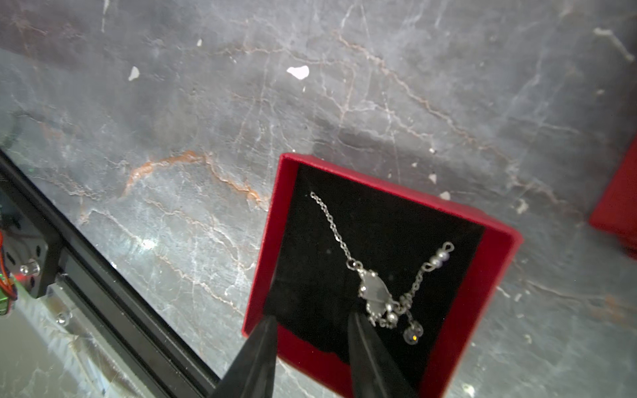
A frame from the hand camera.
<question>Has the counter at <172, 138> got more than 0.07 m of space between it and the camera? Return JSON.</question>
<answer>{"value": true}</answer>
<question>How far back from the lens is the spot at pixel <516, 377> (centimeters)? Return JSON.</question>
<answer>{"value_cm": 9.8}</answer>
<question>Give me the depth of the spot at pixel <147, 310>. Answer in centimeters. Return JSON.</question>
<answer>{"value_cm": 17.3}</answer>
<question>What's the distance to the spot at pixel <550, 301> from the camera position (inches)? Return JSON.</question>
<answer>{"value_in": 3.6}</answer>
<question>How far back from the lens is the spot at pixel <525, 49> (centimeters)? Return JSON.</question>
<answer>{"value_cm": 8.3}</answer>
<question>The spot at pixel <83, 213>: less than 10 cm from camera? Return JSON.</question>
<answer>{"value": false}</answer>
